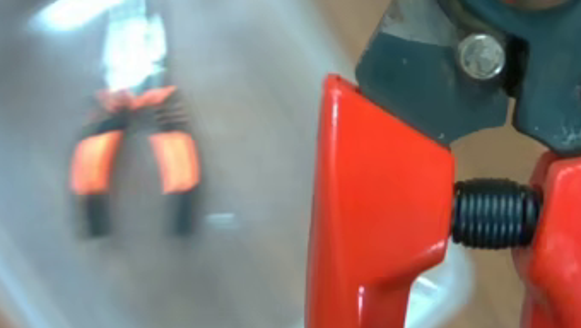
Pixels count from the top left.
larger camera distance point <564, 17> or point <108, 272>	point <108, 272>
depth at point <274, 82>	370 mm
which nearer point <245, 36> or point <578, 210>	point <578, 210>
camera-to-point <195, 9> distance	369 mm
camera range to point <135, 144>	360 mm
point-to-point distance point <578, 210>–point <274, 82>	307 mm
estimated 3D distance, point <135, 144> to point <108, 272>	81 mm
